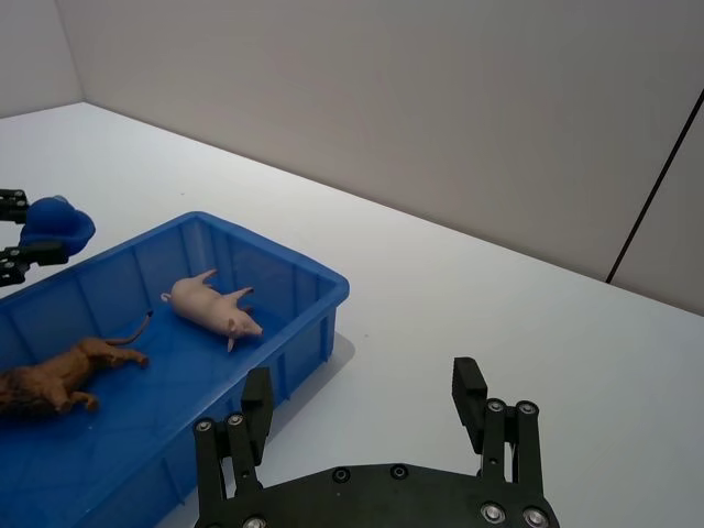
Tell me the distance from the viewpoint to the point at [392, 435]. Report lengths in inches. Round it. 12 inches
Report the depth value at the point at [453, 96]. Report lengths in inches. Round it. 18 inches
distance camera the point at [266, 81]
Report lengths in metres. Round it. 0.60 metres
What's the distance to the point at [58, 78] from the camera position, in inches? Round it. 32 inches
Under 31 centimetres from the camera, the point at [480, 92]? no
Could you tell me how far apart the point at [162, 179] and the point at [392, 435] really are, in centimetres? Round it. 48 centimetres
